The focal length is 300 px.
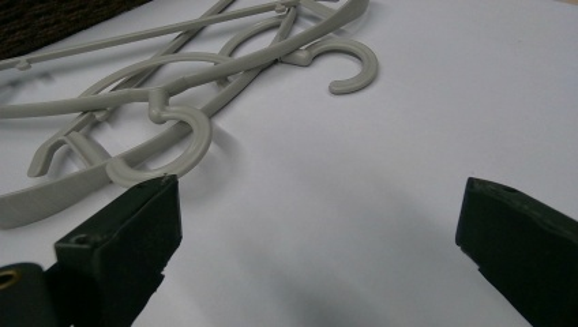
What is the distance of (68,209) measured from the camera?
180mm

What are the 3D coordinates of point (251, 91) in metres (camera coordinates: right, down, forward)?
(-0.029, -0.057, 0.235)

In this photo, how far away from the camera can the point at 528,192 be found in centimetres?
16.4

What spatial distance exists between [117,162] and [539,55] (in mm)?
320

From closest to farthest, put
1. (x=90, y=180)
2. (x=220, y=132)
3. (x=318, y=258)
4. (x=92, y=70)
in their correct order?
(x=318, y=258), (x=90, y=180), (x=220, y=132), (x=92, y=70)

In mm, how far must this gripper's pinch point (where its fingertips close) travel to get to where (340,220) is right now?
60

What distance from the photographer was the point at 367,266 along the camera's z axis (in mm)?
147

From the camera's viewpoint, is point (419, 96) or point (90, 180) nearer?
point (90, 180)

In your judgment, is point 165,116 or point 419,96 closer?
point 165,116

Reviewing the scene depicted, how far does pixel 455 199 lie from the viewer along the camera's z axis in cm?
16.5

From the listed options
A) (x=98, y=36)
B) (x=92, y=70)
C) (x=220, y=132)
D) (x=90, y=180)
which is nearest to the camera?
(x=90, y=180)

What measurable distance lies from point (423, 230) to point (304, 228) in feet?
0.205

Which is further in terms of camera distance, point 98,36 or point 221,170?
point 98,36

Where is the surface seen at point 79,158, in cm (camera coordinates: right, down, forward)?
(-13.8, -0.3, 19.5)

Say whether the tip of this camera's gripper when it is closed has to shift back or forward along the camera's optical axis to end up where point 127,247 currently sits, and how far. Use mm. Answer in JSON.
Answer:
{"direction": "back", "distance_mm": 50}

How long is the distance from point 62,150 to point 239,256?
15.8 cm

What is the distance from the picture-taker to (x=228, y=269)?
0.496 feet

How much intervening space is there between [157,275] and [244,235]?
9.0 cm

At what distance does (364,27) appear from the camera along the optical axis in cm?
28.2

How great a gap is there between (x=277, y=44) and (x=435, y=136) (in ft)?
0.467

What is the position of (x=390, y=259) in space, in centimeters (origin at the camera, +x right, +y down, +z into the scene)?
(5.1, 4.8, 14.7)

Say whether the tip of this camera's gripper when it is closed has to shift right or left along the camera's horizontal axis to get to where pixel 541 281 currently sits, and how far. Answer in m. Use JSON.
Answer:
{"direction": "right", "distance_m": 0.046}

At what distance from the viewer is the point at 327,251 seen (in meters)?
0.153

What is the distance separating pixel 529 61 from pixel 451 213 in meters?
0.165

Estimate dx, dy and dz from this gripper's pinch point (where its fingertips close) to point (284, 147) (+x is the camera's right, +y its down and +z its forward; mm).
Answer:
(-12, -17, 85)

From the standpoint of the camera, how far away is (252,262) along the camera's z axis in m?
0.153

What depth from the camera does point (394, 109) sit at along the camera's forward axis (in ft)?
0.694
